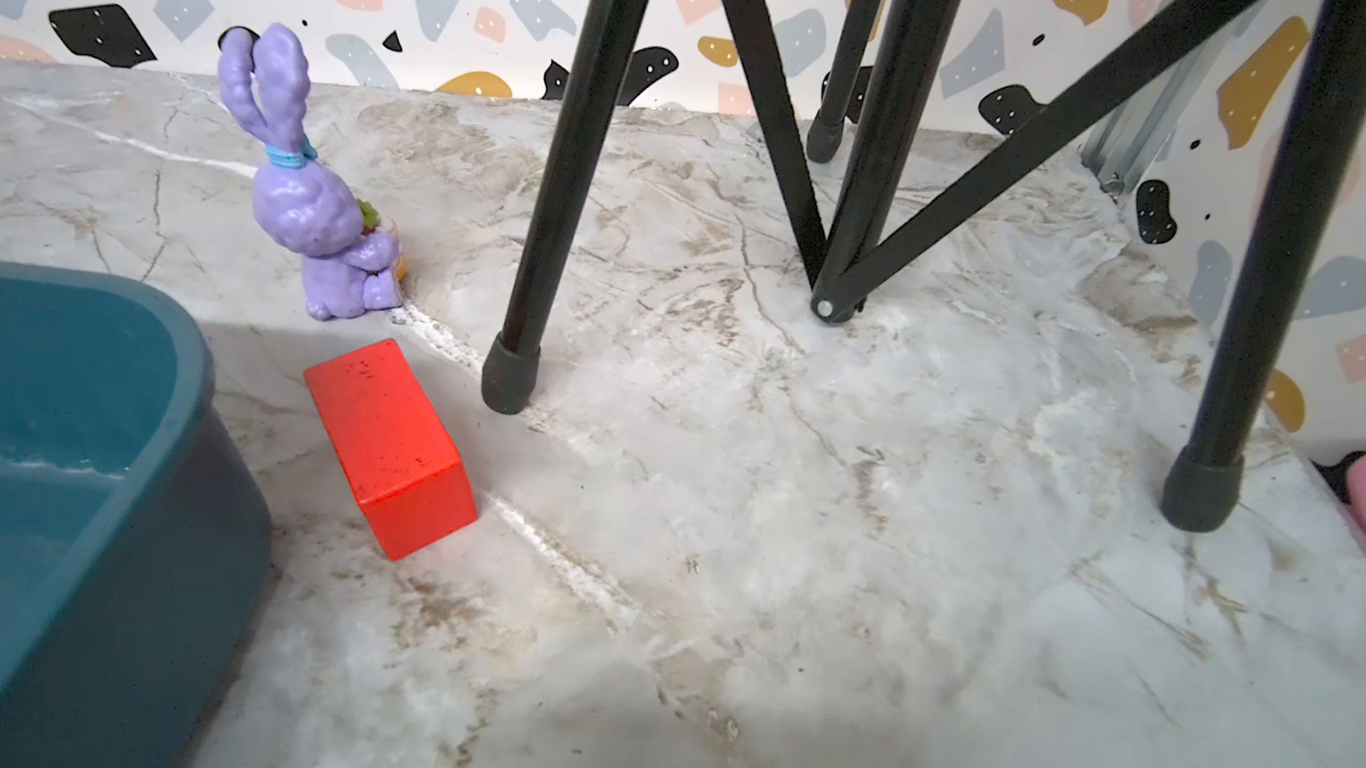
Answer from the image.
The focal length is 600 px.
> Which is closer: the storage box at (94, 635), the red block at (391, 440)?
The storage box, I think.
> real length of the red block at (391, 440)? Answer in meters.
Probably 0.061 m.
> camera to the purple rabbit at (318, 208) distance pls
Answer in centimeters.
Approximately 20.7 cm.
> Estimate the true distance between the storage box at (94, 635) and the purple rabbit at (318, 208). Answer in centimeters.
Just about 15.0 cm.
